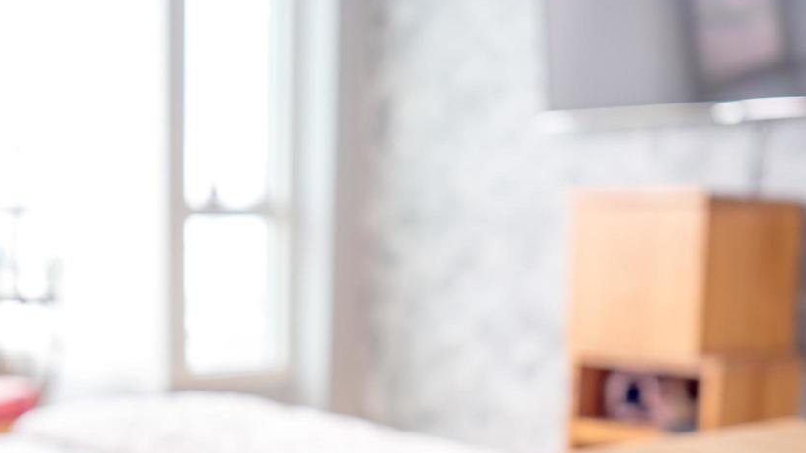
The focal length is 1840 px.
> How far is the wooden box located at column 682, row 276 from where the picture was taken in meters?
About 4.16m
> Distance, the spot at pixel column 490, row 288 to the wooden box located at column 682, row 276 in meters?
About 1.05m
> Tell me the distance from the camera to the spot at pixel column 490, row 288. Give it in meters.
About 5.15m
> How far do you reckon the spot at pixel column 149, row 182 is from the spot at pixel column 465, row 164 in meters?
About 0.88m
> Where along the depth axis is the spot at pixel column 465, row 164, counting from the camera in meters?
About 5.17m
